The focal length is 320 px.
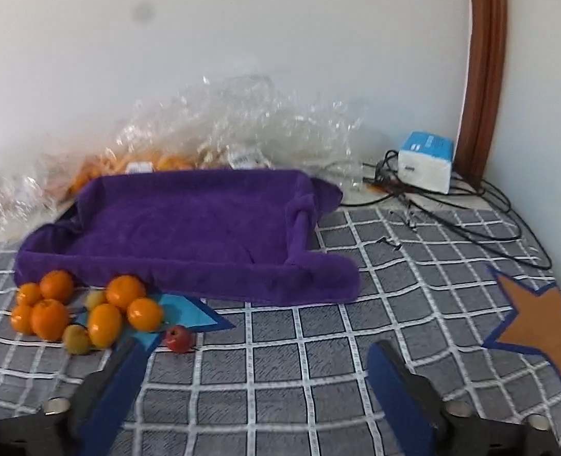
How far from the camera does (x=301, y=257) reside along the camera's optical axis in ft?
0.925

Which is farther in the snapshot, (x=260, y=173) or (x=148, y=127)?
(x=148, y=127)

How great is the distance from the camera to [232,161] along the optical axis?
47.2 centimetres

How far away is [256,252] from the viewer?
1.115 ft

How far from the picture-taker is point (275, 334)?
0.259 meters

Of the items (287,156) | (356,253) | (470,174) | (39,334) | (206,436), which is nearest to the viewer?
(206,436)

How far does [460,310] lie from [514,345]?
70 millimetres

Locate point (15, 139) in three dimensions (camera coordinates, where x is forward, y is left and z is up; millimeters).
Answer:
(505, 577, 216)

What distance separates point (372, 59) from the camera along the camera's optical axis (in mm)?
503

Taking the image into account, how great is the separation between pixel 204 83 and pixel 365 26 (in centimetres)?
30.4

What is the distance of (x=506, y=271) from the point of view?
1.024 feet

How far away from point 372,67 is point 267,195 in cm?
32.0

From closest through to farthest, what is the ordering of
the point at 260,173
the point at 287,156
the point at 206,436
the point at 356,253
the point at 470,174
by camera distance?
1. the point at 206,436
2. the point at 356,253
3. the point at 260,173
4. the point at 287,156
5. the point at 470,174

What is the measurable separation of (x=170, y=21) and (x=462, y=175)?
618 mm

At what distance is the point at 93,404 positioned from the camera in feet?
0.211

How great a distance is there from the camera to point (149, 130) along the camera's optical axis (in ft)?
1.661

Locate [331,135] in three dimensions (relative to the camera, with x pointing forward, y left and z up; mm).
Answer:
(507, -85, 154)

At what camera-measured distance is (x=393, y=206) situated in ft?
1.428

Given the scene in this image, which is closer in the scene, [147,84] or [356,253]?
[356,253]

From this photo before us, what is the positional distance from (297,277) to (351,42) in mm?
442

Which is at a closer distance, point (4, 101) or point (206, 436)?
point (206, 436)

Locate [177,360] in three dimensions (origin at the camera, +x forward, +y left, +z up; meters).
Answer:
(0.234, 0.083, -0.108)

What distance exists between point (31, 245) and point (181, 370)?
0.847ft
